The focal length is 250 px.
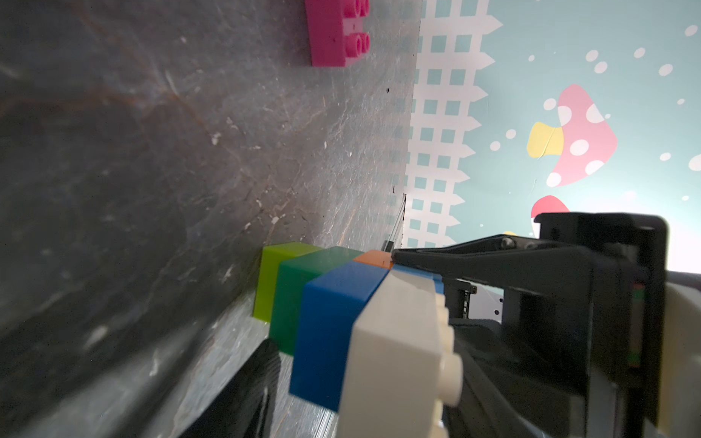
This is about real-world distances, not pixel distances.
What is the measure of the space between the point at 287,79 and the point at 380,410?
123mm

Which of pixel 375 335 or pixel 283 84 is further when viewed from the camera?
pixel 283 84

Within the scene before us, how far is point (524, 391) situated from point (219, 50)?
0.559 ft

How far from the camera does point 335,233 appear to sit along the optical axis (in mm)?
210

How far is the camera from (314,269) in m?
0.108

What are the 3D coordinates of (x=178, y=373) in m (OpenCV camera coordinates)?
(-0.057, 0.048, 0.086)

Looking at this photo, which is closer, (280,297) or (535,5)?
(280,297)

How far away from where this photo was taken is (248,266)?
0.111 metres

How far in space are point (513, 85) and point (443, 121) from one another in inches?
5.72

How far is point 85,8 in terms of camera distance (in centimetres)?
5.0

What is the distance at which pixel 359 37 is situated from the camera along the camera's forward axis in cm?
13.0

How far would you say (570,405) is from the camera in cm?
10.4

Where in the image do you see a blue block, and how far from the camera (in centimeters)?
(329,315), 8.8 centimeters

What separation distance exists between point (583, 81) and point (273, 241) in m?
0.649

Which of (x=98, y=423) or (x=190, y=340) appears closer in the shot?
(x=98, y=423)

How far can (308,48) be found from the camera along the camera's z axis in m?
0.128

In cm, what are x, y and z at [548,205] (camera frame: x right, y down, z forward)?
(45.7, -2.8, 57.8)

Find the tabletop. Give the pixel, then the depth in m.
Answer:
(144, 147), 0.064 m

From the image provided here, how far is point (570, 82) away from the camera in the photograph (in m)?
0.479
